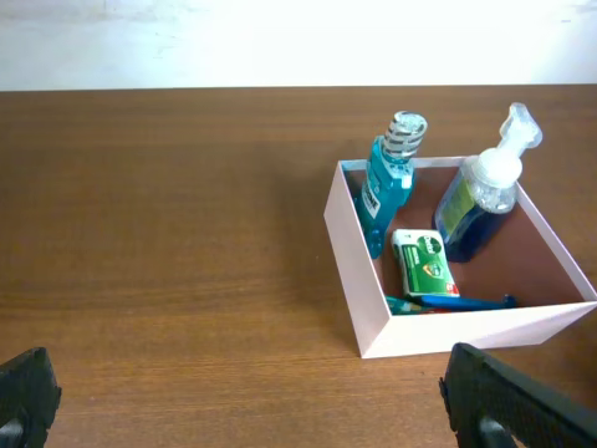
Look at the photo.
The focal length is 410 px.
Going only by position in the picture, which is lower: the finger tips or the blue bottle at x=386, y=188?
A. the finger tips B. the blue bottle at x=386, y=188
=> A
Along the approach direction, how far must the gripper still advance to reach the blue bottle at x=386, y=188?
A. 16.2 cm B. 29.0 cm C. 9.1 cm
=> B
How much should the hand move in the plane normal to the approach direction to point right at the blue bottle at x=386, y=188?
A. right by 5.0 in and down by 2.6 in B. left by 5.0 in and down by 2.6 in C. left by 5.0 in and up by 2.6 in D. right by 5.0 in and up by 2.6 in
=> A
